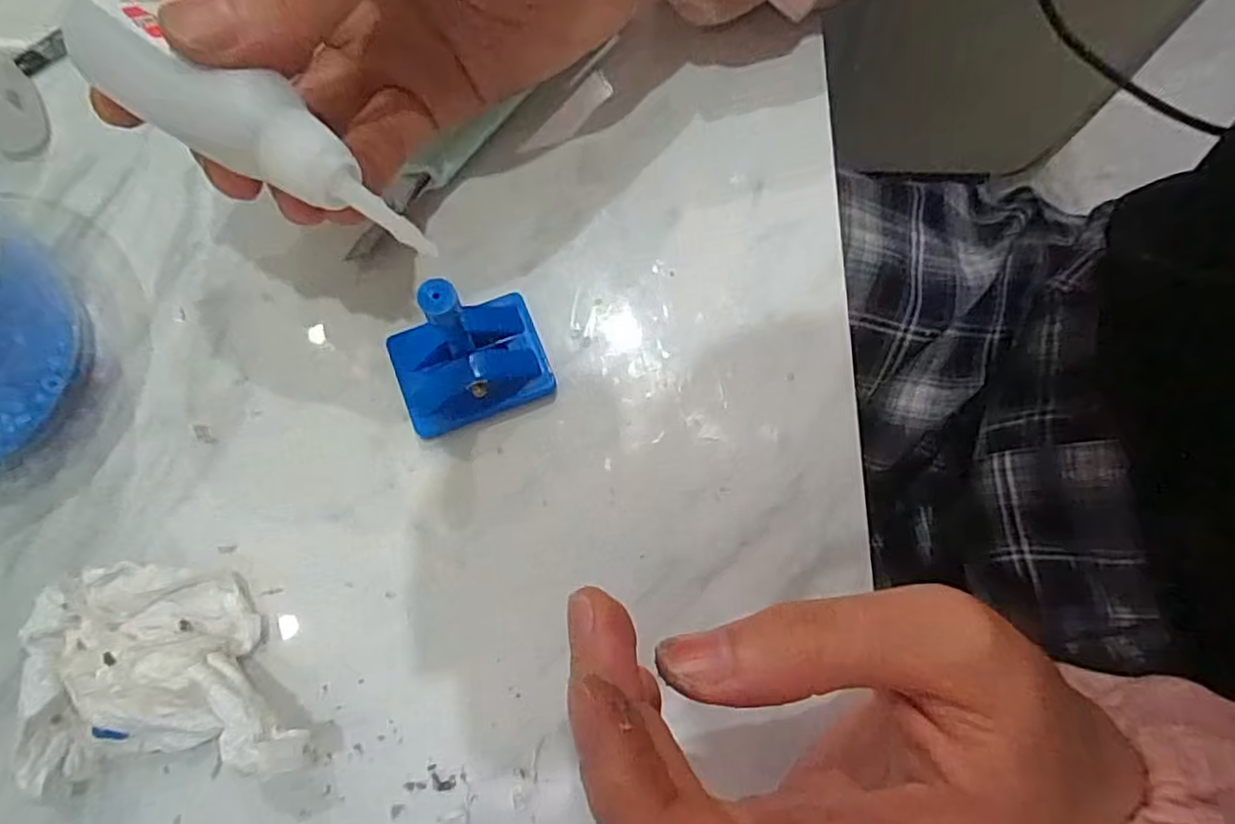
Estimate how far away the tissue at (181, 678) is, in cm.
17.2
